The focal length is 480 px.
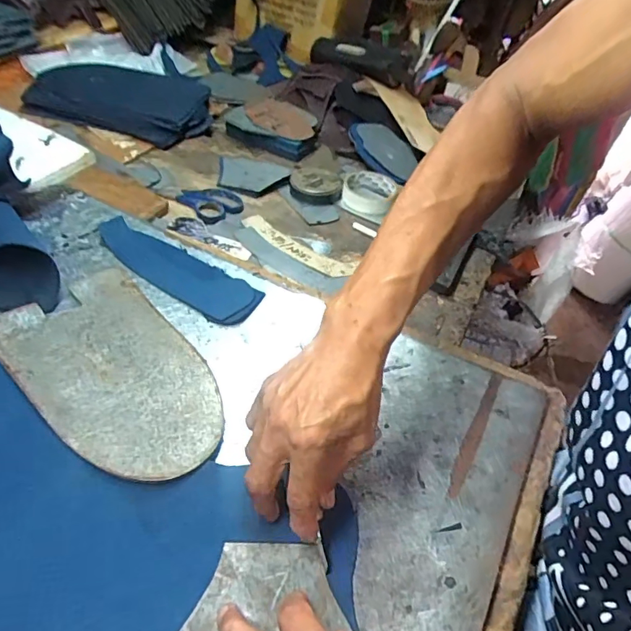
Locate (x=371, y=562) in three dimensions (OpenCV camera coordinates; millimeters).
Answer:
(41, 182, 355)

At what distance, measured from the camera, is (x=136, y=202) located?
657mm

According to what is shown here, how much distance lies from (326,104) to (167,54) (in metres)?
0.373

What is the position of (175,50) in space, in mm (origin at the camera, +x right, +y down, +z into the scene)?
(-297, -562, 1024)

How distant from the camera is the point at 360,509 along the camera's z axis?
38.2 cm

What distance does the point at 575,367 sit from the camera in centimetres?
184.1

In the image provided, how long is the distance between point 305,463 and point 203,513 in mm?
109

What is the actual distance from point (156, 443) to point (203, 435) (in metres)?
0.038

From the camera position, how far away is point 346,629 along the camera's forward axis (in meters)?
0.322

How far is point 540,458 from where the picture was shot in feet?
1.391

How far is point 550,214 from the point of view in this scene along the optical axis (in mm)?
1013

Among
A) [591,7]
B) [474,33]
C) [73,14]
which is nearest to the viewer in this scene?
[591,7]

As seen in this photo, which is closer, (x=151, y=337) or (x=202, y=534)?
(x=202, y=534)

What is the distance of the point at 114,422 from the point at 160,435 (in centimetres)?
4.1

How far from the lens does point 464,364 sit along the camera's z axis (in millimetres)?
481

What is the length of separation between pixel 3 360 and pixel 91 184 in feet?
1.047

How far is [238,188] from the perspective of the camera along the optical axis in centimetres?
72.9

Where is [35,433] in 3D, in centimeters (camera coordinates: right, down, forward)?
(-22.6, 9.6, 38.9)

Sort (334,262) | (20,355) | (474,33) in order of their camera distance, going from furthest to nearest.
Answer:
(474,33), (334,262), (20,355)

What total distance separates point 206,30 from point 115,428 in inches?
37.88

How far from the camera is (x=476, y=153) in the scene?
1.158 ft

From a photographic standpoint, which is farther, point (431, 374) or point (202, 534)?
point (431, 374)
